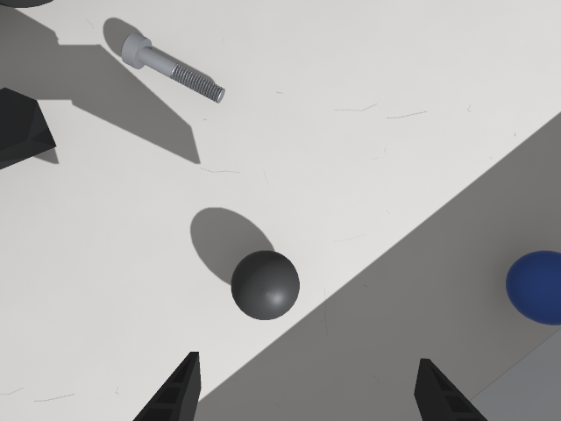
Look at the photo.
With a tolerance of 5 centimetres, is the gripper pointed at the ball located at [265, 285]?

Yes

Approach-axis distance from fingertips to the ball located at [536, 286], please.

~3.0 inches

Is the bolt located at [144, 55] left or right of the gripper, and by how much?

Left 3.6 inches

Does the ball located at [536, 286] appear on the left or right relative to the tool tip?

Right

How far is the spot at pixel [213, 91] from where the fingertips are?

~6.4 inches

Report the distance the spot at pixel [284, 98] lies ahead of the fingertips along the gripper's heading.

~5.6 inches

